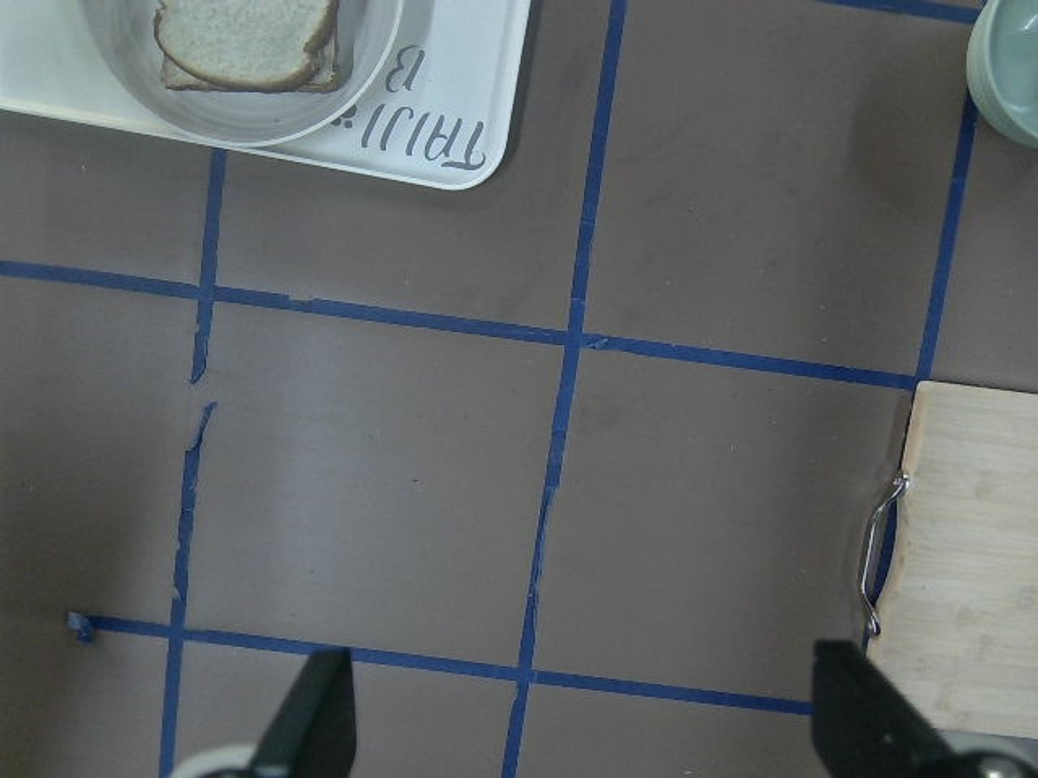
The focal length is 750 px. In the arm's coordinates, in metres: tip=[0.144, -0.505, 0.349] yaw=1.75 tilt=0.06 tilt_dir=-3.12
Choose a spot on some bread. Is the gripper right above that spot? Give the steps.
Bread: at (232, 44)
Spot straight below the gripper: (537, 447)
Gap right in the picture ≈ -0.174 m
Gap up in the picture ≈ 0.249 m
Picture right, in the arm's axes = (cos(yaw), sin(yaw)) = (cos(1.75), sin(1.75)) = (-0.178, 0.984)
Picture up, in the arm's axes = (-sin(yaw), cos(yaw)) = (-0.984, -0.178)
Move = gap right × picture right + gap up × picture up = -0.174 × (-0.178, 0.984) + 0.249 × (-0.984, -0.178) = (-0.214, -0.216) m
Target = tip + move = (0.144, -0.505) + (-0.214, -0.216) = (-0.070, -0.721) m
Distance to move = √((-0.214)² + (-0.216)²) = 0.304 m
Lined up (within 0.02 m)? 0.304 ≥ 0.02, so no
